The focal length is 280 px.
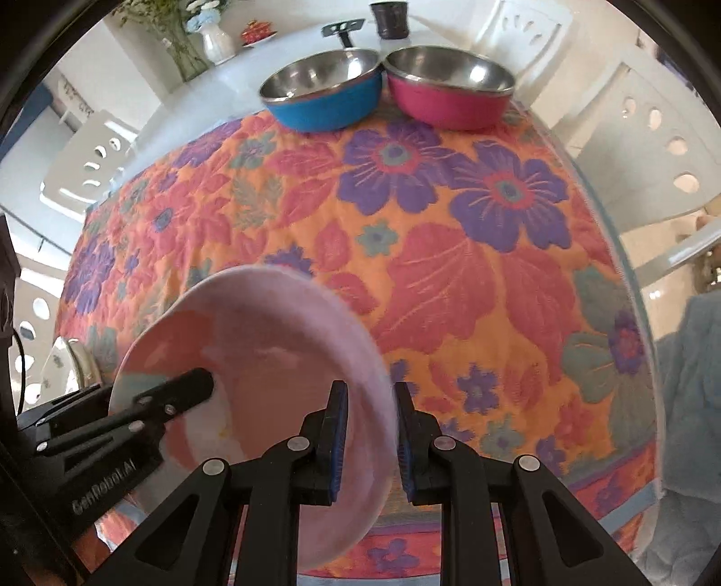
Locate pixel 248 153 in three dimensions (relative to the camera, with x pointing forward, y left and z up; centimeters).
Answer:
(23.6, 12.0, 17.5)

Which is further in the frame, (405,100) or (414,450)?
(405,100)

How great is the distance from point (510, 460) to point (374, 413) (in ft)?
0.30

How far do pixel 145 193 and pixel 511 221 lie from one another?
430 mm

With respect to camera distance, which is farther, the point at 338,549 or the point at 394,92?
the point at 394,92

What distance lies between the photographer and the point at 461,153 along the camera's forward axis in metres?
0.19

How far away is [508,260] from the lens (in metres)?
0.16

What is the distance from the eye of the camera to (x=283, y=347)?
0.15 m

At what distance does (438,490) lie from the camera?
0.06 metres

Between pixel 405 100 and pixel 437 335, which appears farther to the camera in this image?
pixel 405 100

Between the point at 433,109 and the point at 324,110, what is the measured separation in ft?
0.29

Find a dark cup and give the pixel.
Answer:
(389, 20)

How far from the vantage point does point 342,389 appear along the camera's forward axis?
107 mm

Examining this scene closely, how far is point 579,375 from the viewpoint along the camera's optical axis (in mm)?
131

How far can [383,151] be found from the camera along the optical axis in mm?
203

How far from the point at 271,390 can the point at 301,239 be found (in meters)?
0.10

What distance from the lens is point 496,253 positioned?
16.2 centimetres

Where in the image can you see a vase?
(216,40)

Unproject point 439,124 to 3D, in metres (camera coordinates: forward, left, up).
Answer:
(0.187, -0.065, 0.166)
